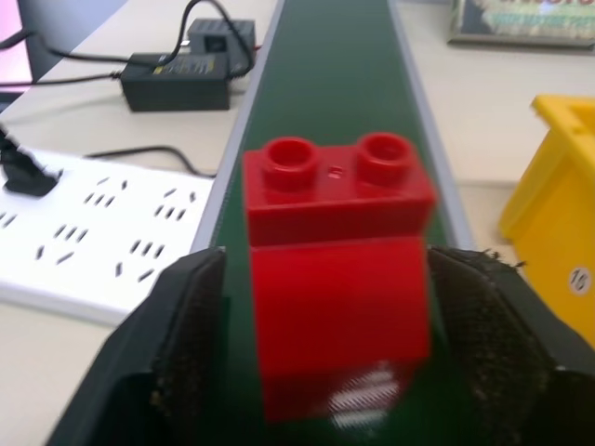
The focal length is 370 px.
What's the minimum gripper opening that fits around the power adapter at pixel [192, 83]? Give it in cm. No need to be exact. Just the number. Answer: 4
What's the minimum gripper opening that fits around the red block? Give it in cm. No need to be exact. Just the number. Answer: 4
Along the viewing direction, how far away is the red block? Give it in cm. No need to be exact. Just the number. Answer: 8
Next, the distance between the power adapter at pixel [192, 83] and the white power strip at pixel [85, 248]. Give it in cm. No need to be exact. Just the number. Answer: 18
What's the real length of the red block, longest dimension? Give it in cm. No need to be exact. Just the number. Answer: 5
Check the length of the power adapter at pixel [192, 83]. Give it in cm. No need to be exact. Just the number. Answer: 9
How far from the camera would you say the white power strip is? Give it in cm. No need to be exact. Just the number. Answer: 18
